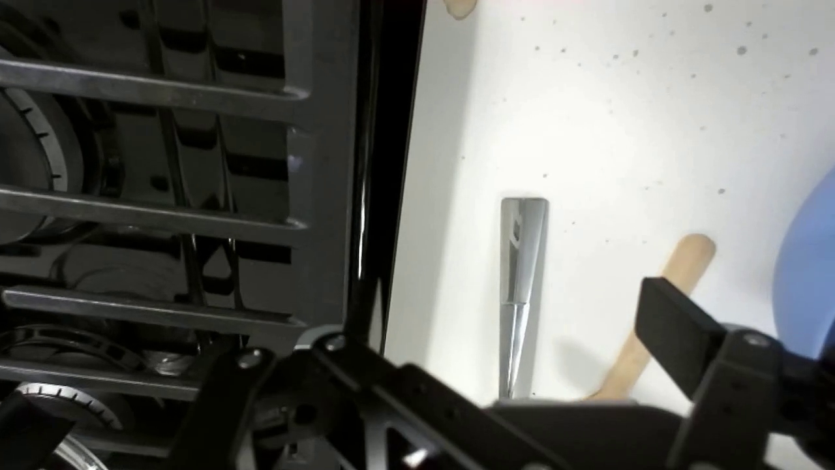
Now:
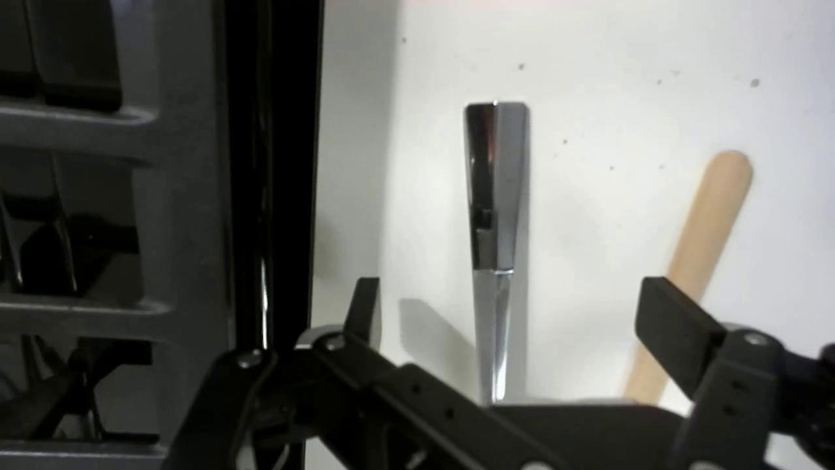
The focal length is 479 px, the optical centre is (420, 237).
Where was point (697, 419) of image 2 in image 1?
on the gripper
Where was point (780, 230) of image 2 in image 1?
[733, 287]
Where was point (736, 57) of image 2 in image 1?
[707, 174]
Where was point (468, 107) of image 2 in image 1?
[504, 199]
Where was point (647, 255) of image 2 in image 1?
[629, 298]
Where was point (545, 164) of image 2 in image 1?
[557, 237]
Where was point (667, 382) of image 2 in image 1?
[638, 380]
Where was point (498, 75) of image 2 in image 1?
[527, 180]
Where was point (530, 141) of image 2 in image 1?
[547, 223]
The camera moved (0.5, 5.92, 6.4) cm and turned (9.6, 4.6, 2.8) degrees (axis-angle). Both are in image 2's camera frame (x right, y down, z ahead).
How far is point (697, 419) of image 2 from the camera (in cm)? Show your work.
Match in image 1: it moves with the camera, so can't triangulate
Depth by eye ~ 8.1 cm
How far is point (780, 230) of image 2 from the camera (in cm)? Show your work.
Match in image 1: (733, 287)
Lens distortion: small
Without the rotation = (733, 287) rotated by (-9.6, -4.6, -2.8) degrees = (693, 352)
Parallax in y = 352 - 230 = 122 px
Pixels from centre = 352 - 237 = 115 px
Depth = (focal length * move down - pixels from centre * move ahead) / parallax = (479 * 5.92 - 115 * 6.4) / 122 = (2835.68 - 736) / 122 = 2099.68 / 122 = 17.2 cm
